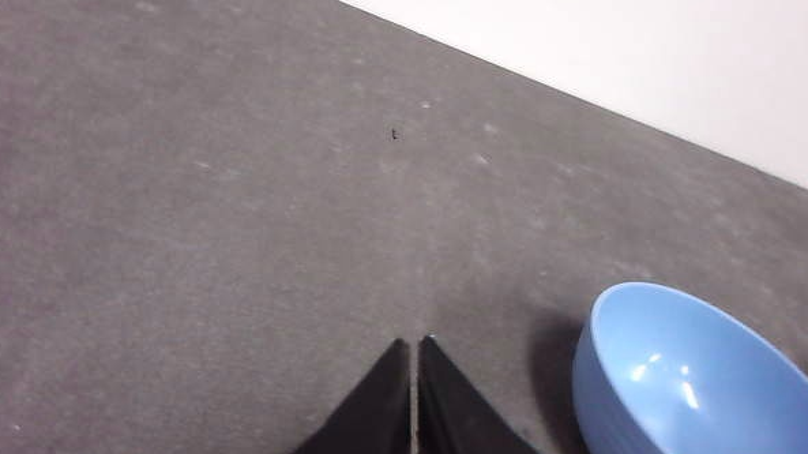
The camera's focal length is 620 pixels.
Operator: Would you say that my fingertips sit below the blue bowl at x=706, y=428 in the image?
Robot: No.
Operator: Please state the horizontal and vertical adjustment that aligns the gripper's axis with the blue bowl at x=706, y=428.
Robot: Right by 15.3 centimeters, down by 15.3 centimeters.
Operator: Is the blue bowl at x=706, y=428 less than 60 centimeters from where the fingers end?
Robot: Yes.
